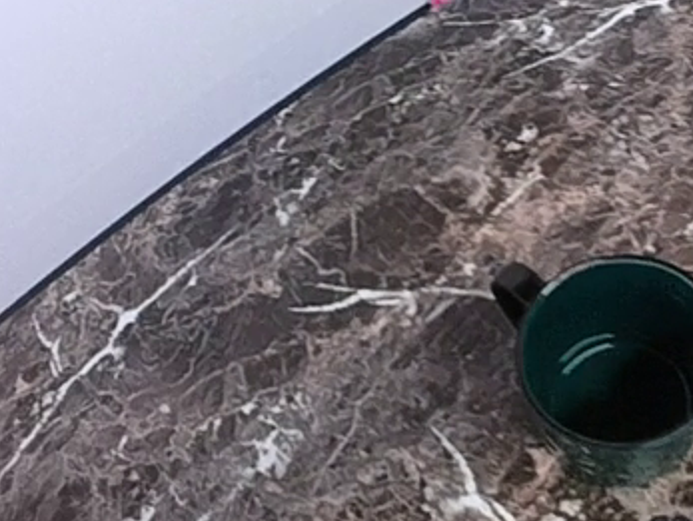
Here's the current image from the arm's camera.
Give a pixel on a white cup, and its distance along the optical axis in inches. Can't see any white cup
Please compute the straight-line distance between the spot at pixel (76, 274) and the cup located at (620, 364). In inches, please. 16.0
